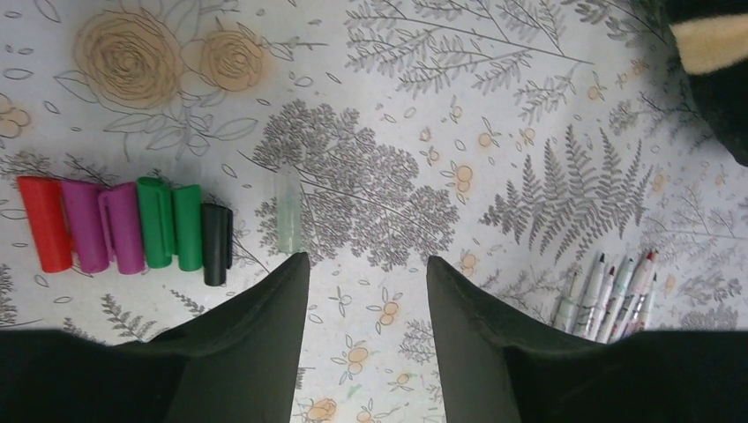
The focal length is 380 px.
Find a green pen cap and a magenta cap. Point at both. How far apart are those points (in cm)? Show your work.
Green pen cap: at (188, 196), depth ≈ 17.2 cm
Magenta cap: at (117, 200), depth ≈ 16.1 cm
Gap in the image plane ≈ 2.6 cm
Depth gap = 17.2 − 16.1 = 1.1 cm
Distance = √(gap in the image plane² + depth gap²) = √(2.6² + 1.1²) = 2.8 cm
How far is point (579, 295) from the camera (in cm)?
30.2
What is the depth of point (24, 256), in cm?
16.4
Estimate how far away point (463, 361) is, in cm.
8.7
